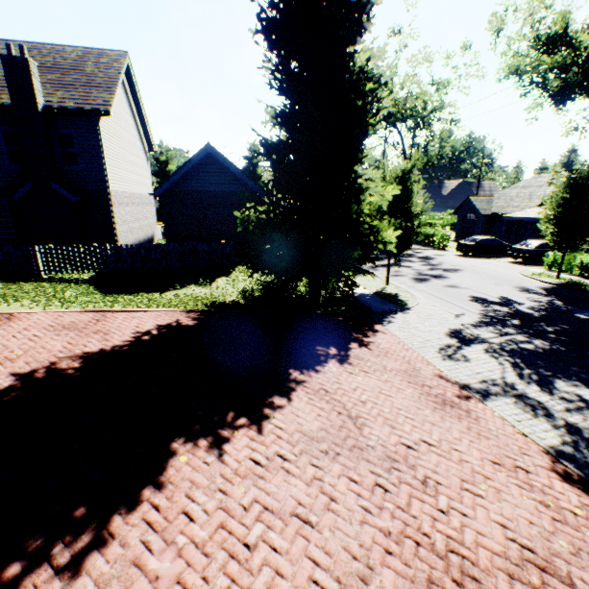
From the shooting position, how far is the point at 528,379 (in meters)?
7.79

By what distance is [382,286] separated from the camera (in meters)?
16.5

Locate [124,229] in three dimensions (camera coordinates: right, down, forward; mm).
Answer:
(-9400, -3609, 17097)

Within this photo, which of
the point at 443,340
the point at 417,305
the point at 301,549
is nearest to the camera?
the point at 301,549

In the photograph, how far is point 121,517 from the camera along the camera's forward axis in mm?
3607

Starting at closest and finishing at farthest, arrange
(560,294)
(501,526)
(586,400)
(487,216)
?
1. (501,526)
2. (586,400)
3. (560,294)
4. (487,216)

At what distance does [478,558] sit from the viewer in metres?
3.61

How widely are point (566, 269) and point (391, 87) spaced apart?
2885 cm

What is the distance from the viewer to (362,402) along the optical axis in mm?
6493

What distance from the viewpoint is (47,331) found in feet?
27.0

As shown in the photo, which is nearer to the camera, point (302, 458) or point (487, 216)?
point (302, 458)

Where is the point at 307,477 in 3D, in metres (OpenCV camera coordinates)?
(0.20, 2.67, 4.47)

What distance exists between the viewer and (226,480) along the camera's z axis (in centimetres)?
425

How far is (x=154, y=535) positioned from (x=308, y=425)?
2.84 metres

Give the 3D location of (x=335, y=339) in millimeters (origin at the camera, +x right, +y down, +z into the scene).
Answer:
(1306, 1424, 9654)

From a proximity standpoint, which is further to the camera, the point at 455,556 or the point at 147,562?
the point at 455,556

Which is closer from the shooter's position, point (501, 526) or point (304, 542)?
point (304, 542)

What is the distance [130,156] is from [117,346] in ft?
52.8

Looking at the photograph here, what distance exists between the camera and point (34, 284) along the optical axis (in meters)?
12.0

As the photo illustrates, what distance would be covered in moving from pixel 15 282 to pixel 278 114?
1217 centimetres

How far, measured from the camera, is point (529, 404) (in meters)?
6.87

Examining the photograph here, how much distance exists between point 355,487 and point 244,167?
42.5m

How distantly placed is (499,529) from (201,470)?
407 centimetres
